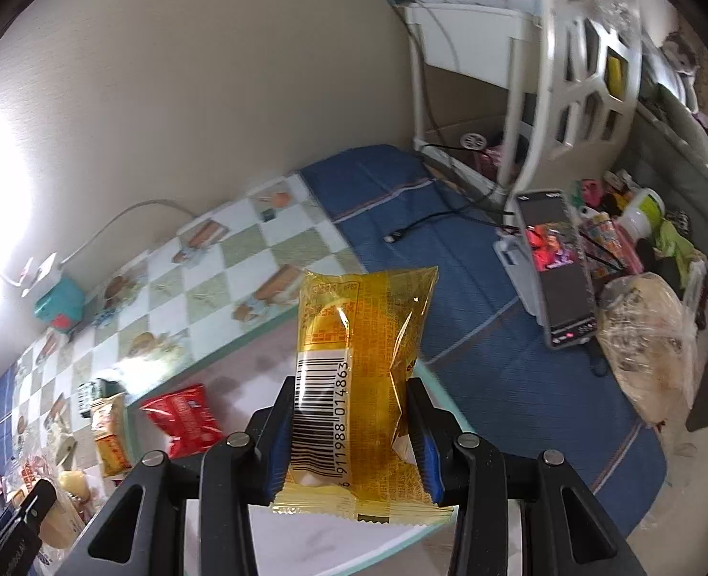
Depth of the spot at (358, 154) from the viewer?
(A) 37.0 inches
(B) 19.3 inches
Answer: (B) 19.3 inches
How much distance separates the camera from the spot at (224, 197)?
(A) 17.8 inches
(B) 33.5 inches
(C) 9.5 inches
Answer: (A) 17.8 inches
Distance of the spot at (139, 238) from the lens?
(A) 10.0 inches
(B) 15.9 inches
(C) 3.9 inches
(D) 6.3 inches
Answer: (B) 15.9 inches
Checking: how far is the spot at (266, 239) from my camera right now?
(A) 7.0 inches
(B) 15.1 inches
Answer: (B) 15.1 inches
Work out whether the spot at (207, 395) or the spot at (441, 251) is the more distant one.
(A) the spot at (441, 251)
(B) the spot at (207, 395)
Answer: (A) the spot at (441, 251)
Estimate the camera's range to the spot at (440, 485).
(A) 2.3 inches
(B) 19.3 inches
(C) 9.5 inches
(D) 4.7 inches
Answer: (A) 2.3 inches
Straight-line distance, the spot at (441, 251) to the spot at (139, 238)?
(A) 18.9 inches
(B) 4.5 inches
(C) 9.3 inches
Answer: (A) 18.9 inches
